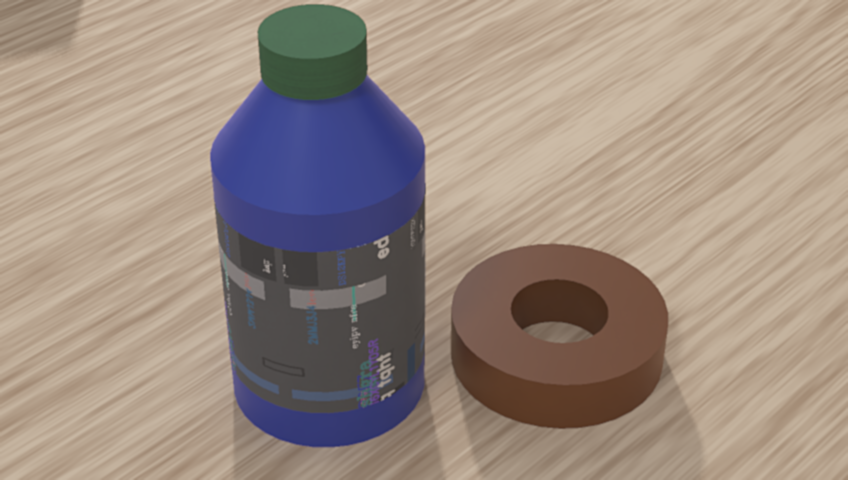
Query: Distance of the bottle at pixel (321, 238) from the lens? Tell me briefly.
Result: It's roughly 16.3 inches from the lens.
Query: The surface at (207, 266) and the surface at (339, 426): which is further from the camera? Tell me briefly.
Result: The surface at (207, 266) is the farther one.
Query: please estimate depth for the surface at (360, 174)
Tell me briefly.
Result: About 16.2 inches.
Query: depth of the surface at (16, 95)
Tell me briefly.
Result: Around 24.6 inches.
Query: Find the distance between the surface at (430, 163) and the bottle at pixel (321, 238). Tell me briefly.
Result: I get 7.0 inches.
Query: Less than 40 inches from the camera: is that where the surface at (304, 313) is?
Result: Yes
Query: Which one is more in the foreground, the surface at (230, 10) or the surface at (430, 163)? Tell me briefly.
Result: The surface at (430, 163).
Query: How far is it from the surface at (360, 174) over to the surface at (207, 266)? Tell me briefly.
Result: They're about 5.5 inches apart.
